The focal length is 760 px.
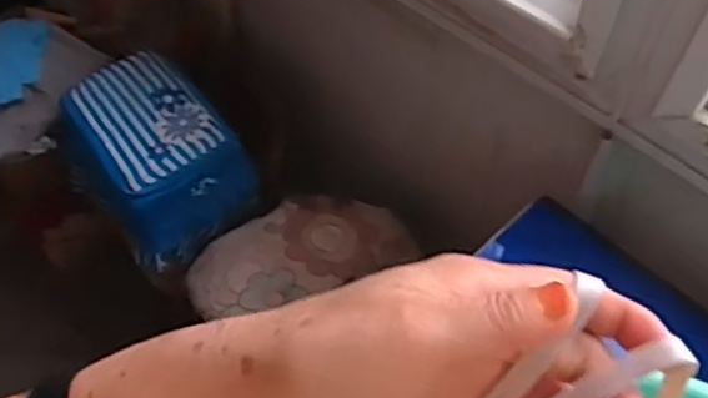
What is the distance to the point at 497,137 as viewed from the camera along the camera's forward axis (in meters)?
1.112

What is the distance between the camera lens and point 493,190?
1118mm

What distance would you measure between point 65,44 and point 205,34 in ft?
0.852

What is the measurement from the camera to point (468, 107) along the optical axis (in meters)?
1.151

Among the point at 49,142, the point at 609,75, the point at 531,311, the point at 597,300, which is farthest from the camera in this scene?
the point at 49,142

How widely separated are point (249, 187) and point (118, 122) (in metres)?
0.253

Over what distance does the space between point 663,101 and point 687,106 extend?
1.06 inches

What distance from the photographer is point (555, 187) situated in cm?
103.3

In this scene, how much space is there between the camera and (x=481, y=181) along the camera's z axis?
113.6cm

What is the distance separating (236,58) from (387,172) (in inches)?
15.33

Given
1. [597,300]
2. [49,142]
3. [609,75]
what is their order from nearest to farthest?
1. [597,300]
2. [609,75]
3. [49,142]

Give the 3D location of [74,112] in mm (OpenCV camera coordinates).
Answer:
(-477, -147, 1274)

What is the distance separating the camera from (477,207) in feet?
3.741

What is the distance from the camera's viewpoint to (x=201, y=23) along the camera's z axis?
1451 millimetres

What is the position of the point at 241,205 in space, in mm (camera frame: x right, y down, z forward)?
(-200, 11, 1350)

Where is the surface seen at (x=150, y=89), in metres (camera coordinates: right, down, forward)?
(-0.356, -0.192, 1.315)

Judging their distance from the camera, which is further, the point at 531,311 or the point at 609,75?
the point at 609,75

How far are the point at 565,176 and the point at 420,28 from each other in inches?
13.46

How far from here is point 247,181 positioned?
4.410ft

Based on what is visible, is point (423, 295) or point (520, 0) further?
point (520, 0)

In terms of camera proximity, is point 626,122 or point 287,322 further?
point 626,122

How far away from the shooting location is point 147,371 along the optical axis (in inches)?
11.60

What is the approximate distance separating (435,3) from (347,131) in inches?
15.50
